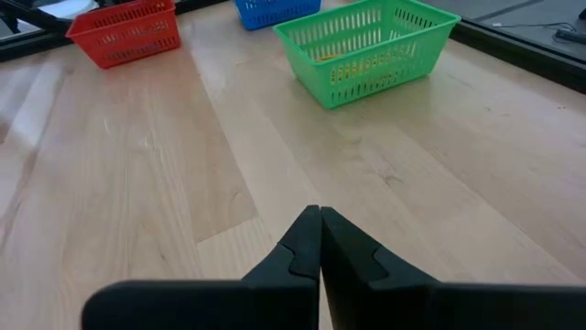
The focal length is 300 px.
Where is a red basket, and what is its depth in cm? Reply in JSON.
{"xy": [124, 32], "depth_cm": 41.7}
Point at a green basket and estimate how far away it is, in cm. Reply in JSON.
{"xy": [346, 55], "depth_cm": 24.6}
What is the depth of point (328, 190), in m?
0.222
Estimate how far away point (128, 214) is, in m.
0.232
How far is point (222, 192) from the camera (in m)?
0.235
